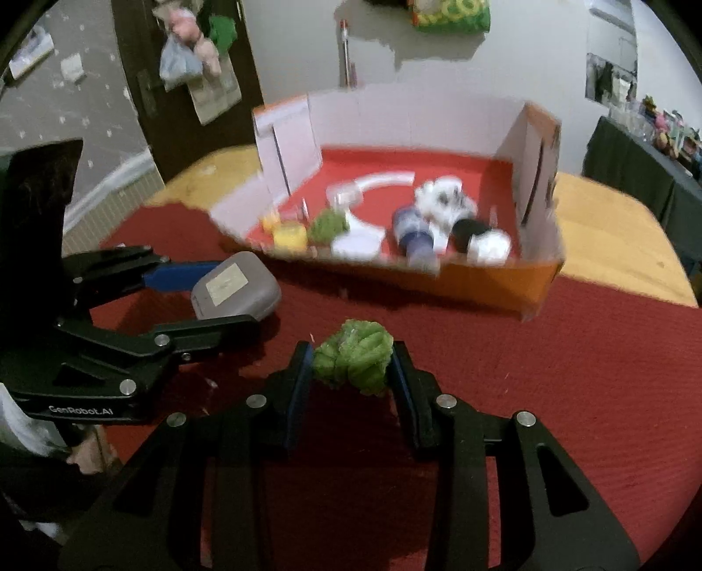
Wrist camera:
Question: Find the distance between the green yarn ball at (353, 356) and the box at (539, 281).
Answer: From the green yarn ball at (353, 356) to the box at (539, 281) it is 111 millimetres.

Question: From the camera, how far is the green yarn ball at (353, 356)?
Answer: In camera coordinates, the green yarn ball at (353, 356) has a depth of 105 millimetres.

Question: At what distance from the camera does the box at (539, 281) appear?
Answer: In camera coordinates, the box at (539, 281) has a depth of 125 millimetres.

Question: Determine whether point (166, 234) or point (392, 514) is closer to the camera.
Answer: Out of point (166, 234) and point (392, 514), closest to the camera is point (392, 514).

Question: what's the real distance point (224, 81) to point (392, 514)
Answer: The segment joining point (224, 81) and point (392, 514) has a length of 1442 millimetres.

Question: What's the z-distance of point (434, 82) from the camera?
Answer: In camera coordinates, point (434, 82) has a depth of 828 millimetres.

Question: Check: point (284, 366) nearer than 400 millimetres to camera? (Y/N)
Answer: Y

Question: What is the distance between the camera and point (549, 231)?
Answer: Looking through the camera, point (549, 231) is about 147 millimetres away.

